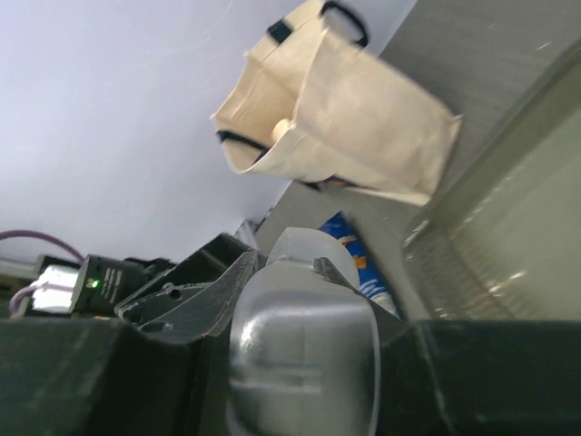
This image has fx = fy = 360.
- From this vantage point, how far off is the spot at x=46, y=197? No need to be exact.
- 76 centimeters
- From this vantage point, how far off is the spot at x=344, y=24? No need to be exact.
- 52 centimeters
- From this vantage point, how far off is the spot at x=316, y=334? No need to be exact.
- 6 centimeters
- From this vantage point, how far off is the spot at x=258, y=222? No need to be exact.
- 99 centimeters
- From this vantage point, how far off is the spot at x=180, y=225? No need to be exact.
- 92 centimeters
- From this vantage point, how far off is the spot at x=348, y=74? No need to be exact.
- 46 centimeters
